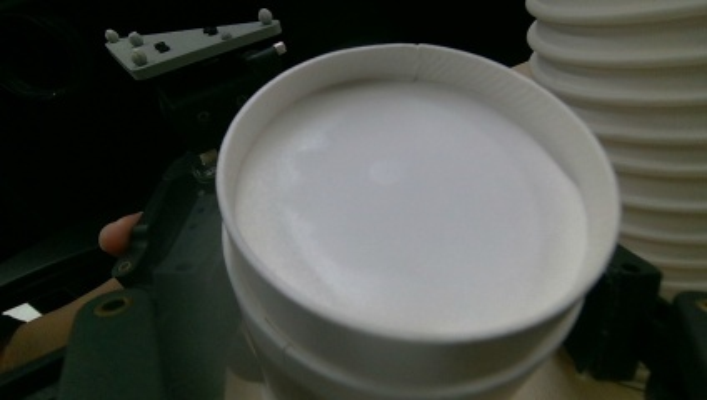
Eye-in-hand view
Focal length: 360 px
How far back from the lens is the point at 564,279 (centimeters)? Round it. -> 7cm
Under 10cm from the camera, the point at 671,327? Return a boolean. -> true
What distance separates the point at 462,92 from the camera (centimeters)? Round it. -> 10cm
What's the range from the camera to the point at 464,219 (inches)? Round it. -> 3in
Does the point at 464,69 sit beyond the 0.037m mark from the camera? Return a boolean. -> true
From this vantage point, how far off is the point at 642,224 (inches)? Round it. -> 5in
